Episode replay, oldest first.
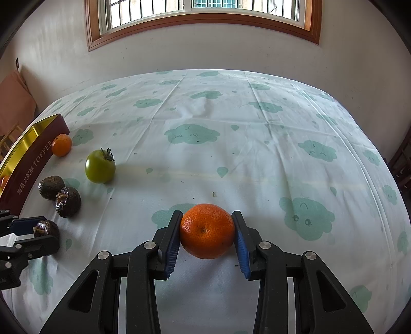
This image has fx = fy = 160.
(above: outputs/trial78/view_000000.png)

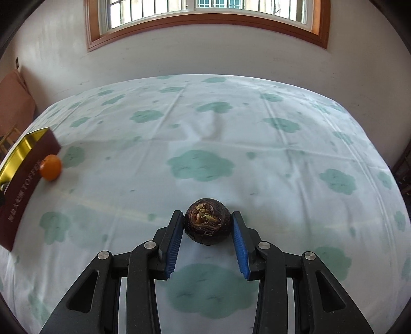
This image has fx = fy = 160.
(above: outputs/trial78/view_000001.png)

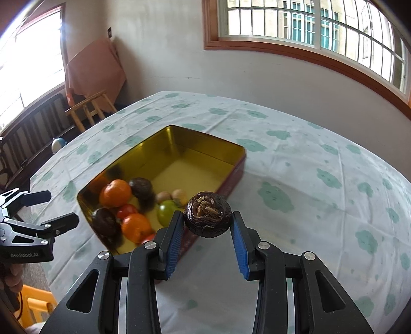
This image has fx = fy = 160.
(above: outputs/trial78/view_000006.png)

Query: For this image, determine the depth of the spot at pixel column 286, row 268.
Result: 6.3 cm
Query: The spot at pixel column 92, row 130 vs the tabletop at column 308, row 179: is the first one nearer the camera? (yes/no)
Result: no
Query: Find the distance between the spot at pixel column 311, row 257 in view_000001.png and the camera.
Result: 6.1 cm
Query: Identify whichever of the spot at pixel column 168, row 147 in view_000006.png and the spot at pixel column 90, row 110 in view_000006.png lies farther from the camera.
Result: the spot at pixel column 90, row 110 in view_000006.png
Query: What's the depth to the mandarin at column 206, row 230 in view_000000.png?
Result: 9.3 cm
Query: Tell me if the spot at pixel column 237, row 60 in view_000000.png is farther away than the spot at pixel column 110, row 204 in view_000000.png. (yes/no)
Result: yes
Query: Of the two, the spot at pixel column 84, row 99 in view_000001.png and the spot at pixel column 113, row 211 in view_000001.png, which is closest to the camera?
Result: the spot at pixel column 113, row 211 in view_000001.png
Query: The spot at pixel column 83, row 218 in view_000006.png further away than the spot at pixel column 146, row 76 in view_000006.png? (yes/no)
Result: no
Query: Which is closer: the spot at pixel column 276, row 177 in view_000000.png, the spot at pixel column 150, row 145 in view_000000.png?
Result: the spot at pixel column 276, row 177 in view_000000.png
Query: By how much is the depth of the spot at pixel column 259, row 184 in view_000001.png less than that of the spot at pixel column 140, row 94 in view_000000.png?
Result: 16.5 cm
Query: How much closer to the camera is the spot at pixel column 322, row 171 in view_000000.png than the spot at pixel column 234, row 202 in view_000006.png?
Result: 6.8 cm
